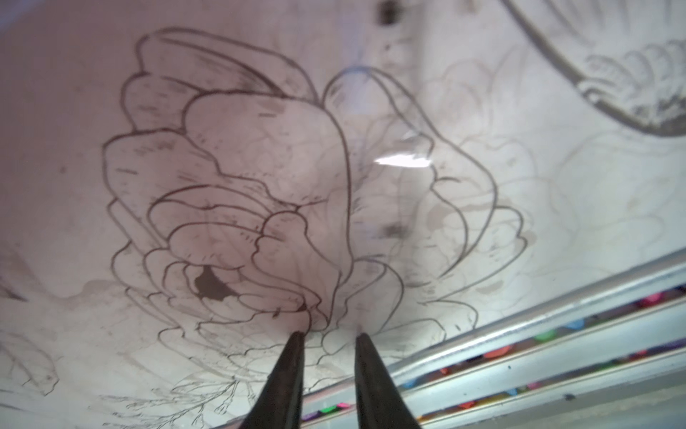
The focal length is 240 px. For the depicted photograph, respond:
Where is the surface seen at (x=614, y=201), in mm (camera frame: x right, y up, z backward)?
(80, 2, -68)

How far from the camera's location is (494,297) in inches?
3.42

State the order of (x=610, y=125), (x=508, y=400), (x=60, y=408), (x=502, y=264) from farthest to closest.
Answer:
(x=60, y=408) → (x=508, y=400) → (x=502, y=264) → (x=610, y=125)

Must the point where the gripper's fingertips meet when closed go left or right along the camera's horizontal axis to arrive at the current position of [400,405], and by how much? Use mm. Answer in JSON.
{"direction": "right", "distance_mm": 17}

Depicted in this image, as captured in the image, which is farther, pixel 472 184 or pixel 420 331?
pixel 420 331

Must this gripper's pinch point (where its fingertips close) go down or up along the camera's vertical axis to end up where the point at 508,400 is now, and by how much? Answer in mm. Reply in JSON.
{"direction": "down", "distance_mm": 35}

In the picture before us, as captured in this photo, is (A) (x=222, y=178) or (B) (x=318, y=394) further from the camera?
(B) (x=318, y=394)

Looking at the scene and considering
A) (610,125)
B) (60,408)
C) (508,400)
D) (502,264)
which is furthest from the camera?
(60,408)

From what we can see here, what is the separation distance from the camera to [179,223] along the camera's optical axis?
0.256ft

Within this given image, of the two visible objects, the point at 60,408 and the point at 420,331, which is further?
the point at 60,408

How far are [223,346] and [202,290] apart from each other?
1.26 inches

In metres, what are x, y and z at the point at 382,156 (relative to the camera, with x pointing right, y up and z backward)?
(0.014, 0.014, -0.065)

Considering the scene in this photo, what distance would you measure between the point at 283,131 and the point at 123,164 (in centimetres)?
4.9

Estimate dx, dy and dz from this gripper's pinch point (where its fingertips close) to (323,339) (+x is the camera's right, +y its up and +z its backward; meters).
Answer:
(-0.003, 0.000, -0.006)

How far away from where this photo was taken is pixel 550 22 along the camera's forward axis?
0.167 ft

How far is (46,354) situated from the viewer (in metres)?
0.115

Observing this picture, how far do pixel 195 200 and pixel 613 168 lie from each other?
0.118m

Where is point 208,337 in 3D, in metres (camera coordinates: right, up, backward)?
(-0.053, -0.052, -0.104)

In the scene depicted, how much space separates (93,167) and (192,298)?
0.052 metres

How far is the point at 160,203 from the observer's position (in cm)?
7.5

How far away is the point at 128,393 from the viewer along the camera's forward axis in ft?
0.422

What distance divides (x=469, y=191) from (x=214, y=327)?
0.350ft

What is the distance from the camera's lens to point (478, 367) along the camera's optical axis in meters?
0.105

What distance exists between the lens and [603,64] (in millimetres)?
54

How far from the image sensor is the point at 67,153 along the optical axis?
0.069 m

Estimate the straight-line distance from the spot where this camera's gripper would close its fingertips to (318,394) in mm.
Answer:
45

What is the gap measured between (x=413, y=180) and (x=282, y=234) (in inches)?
1.71
